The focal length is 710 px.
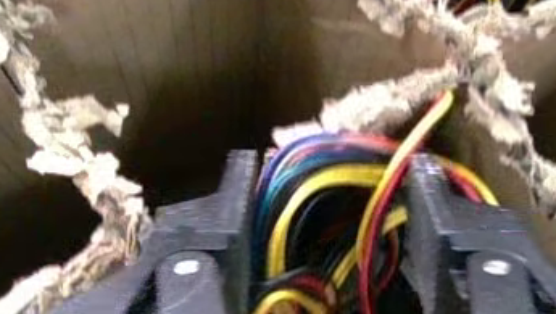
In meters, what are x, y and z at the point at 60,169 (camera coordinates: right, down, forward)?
(-0.049, 0.003, 0.160)

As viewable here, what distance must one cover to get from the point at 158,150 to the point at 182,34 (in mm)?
71

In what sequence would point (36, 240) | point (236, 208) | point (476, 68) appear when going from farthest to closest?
point (36, 240) → point (476, 68) → point (236, 208)

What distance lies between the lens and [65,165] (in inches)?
6.27

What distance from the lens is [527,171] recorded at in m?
0.170

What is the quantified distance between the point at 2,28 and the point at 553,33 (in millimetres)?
138

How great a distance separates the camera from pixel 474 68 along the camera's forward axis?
0.556 ft

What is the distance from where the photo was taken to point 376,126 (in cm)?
15.8

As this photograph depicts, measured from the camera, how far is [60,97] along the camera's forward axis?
21.4 cm

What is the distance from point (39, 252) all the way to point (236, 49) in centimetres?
11.5

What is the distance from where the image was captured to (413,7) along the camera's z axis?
17.5cm

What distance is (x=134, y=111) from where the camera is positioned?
0.251m

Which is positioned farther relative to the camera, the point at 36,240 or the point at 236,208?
the point at 36,240

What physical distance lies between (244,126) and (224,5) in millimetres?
88

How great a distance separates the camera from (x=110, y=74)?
22.3cm

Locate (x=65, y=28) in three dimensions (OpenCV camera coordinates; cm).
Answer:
(-5.8, -3.5, 19.2)

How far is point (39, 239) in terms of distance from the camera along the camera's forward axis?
0.273 m

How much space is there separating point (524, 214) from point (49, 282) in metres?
0.114

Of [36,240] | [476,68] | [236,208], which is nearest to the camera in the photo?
[236,208]

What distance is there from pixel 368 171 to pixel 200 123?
144 mm

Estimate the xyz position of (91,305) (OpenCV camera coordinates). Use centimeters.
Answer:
(-2.7, 2.1, 10.0)

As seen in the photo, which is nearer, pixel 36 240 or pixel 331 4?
pixel 331 4

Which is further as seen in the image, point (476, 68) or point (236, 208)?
point (476, 68)
